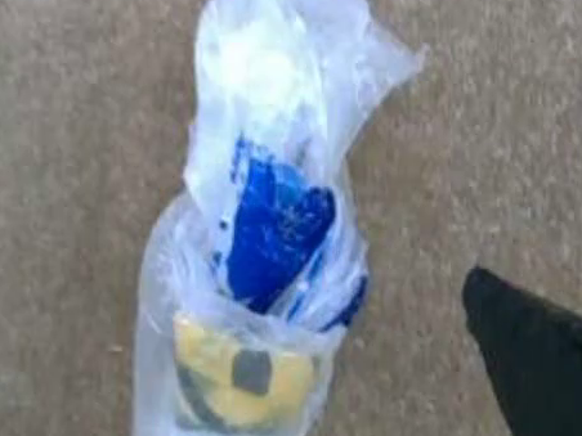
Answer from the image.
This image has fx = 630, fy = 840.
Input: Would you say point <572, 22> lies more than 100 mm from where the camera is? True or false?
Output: True
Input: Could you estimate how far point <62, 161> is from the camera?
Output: Approx. 288 mm
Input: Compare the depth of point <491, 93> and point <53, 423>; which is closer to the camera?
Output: Point <53, 423>
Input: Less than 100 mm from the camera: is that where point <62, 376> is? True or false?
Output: False
